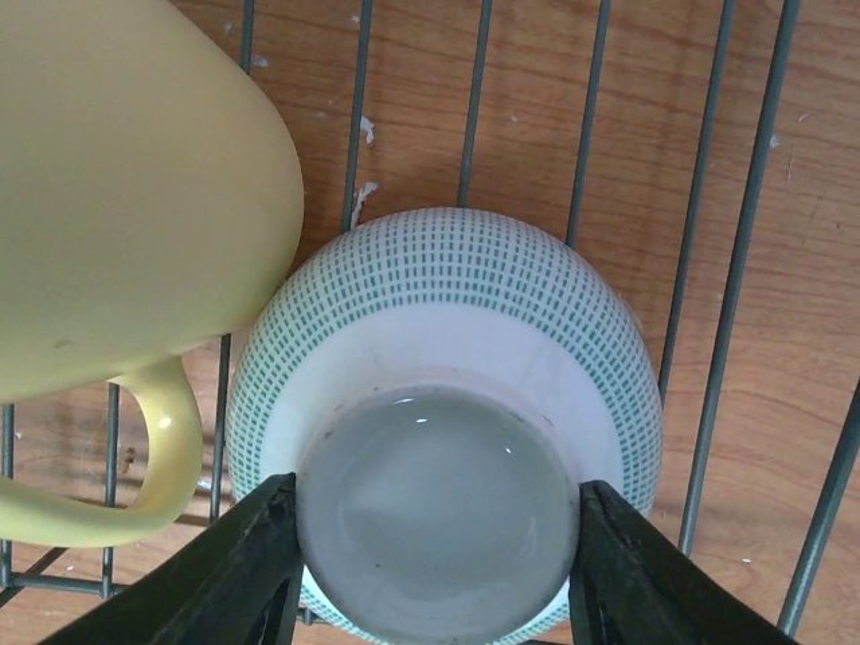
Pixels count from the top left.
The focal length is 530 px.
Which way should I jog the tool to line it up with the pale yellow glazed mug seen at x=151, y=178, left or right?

left

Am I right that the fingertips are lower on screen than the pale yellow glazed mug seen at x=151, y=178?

yes

